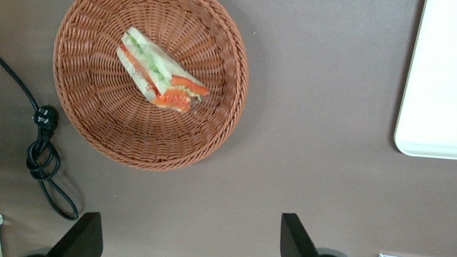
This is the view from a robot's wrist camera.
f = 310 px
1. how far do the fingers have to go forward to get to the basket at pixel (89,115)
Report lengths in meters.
Something like 0.334 meters.
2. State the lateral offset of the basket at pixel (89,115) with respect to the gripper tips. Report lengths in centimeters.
Close to 19.1 centimeters to the left.
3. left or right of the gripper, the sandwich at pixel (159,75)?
Hmm, left.
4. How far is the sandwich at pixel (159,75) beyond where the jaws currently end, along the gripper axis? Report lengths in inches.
Around 9.1 inches forward.
